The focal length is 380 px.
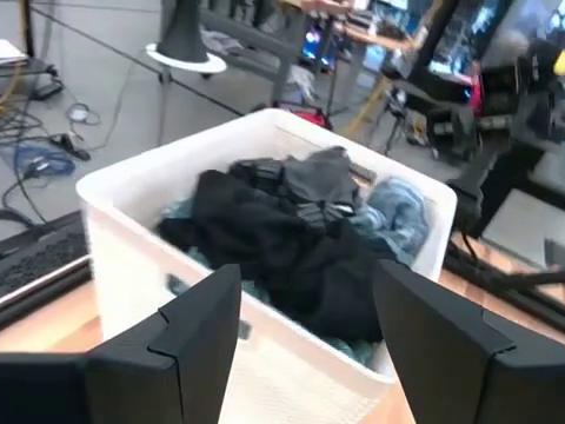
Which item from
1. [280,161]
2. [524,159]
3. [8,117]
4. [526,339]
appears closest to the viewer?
[526,339]

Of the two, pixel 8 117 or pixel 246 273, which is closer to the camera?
pixel 246 273

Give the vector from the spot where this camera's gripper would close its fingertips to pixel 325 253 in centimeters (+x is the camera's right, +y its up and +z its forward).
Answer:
(3.1, -1.9, 24.6)

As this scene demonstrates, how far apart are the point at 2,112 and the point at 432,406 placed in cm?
305.1

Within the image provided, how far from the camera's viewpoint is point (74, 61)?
3356 millimetres

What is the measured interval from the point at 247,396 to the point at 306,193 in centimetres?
22.2

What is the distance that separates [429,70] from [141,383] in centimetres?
126.6

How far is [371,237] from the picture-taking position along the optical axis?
42.6 cm

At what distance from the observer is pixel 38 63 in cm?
281.1

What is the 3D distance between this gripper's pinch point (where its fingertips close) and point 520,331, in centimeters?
5.5

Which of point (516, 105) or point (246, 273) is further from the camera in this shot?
point (516, 105)

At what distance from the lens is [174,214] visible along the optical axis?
39.4 centimetres

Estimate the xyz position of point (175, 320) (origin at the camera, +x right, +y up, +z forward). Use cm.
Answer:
(-2.0, -2.0, 7.0)

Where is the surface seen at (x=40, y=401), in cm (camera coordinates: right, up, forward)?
(-2.2, -1.7, 3.4)

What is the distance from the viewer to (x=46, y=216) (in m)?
1.767

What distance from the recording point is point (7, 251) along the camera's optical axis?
5.055ft

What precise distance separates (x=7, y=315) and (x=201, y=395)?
481 mm

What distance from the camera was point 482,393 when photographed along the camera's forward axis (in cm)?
6.1

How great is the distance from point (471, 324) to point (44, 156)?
8.292ft

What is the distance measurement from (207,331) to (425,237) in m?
0.420

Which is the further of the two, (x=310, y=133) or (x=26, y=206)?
(x=26, y=206)

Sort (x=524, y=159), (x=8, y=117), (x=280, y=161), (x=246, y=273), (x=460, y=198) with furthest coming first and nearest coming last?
(x=8, y=117)
(x=524, y=159)
(x=460, y=198)
(x=280, y=161)
(x=246, y=273)

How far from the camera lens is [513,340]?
0.204ft

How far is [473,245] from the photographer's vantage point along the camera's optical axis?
817 mm

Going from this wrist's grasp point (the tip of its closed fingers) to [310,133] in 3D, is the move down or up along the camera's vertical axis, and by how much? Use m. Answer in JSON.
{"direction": "up", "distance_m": 0.136}

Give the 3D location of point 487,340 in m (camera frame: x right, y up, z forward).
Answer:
(0.033, -0.021, 0.062)

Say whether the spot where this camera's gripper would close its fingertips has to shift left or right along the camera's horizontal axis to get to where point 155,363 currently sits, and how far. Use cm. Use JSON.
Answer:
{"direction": "left", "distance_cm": 2.7}
